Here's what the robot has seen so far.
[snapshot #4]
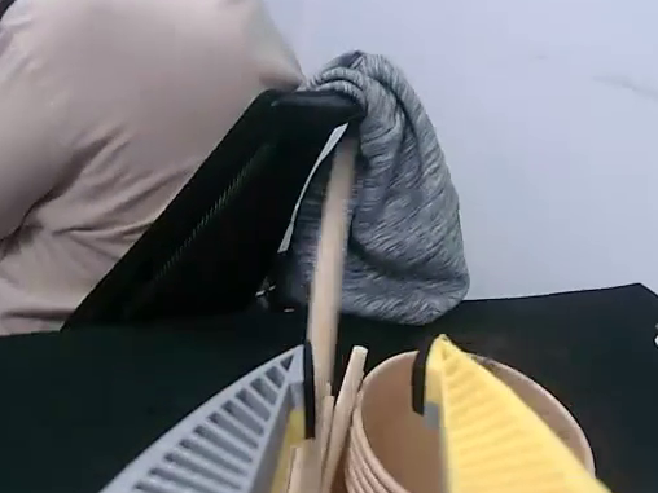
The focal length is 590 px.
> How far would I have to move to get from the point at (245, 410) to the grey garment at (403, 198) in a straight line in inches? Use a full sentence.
The vector from the point at (245, 410) to the grey garment at (403, 198) has a length of 17.6 inches.
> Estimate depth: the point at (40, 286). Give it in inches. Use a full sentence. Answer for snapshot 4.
Seen from the camera, the point at (40, 286) lies at a depth of 21.2 inches.
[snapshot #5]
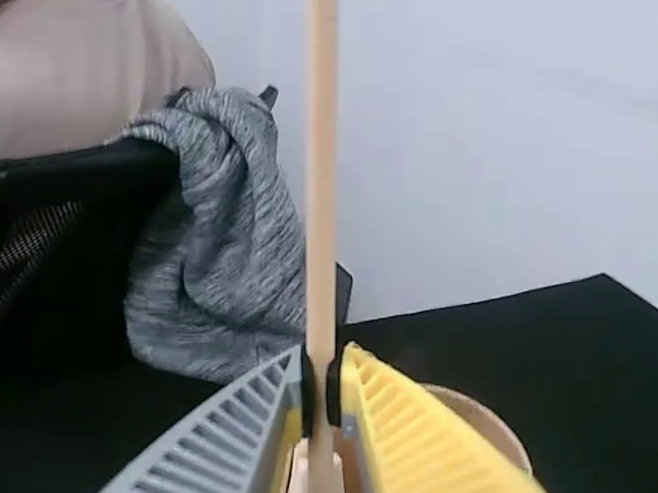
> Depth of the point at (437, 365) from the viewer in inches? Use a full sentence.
The camera depth at the point at (437, 365) is 21.5 inches.
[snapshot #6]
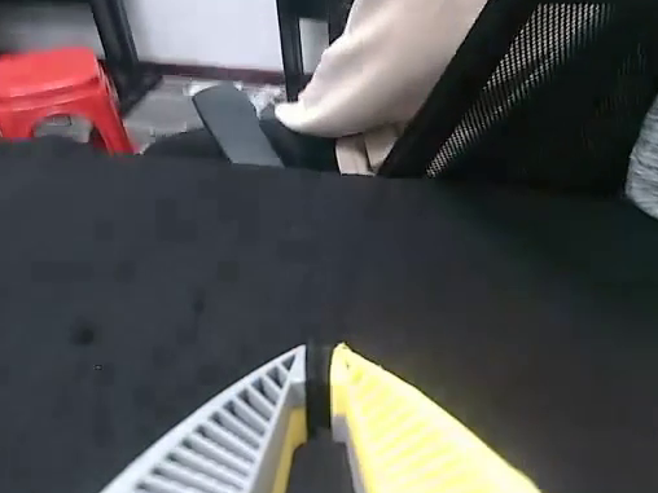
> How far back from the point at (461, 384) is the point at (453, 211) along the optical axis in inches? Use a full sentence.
Along the viewing axis, the point at (453, 211) lies beyond the point at (461, 384) by 4.6 inches.
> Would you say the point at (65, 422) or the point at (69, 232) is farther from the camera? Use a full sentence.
Between the point at (69, 232) and the point at (65, 422), the one that lies farther from the camera is the point at (69, 232).
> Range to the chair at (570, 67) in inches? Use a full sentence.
The chair at (570, 67) sits 17.0 inches from the camera.
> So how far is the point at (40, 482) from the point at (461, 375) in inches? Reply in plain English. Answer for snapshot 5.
Straight-line distance, the point at (40, 482) to the point at (461, 375): 13.6 inches.
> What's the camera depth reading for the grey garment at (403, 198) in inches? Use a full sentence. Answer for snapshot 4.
Looking through the camera, the grey garment at (403, 198) is about 21.1 inches away.
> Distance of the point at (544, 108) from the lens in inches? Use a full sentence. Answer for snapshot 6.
The point at (544, 108) sits 18.0 inches from the camera.
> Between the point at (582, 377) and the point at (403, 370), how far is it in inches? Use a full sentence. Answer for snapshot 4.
The Euclidean distance from the point at (403, 370) to the point at (582, 377) measures 14.6 inches.
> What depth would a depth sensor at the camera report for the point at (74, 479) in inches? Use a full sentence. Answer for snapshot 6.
The estimated depth of the point at (74, 479) from the camera is 12.1 inches.
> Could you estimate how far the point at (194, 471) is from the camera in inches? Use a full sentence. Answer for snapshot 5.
By my estimate, the point at (194, 471) is 3.5 inches from the camera.
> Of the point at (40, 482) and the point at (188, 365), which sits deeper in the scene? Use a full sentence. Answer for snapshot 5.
Out of the point at (40, 482) and the point at (188, 365), the one further from the camera is the point at (188, 365).
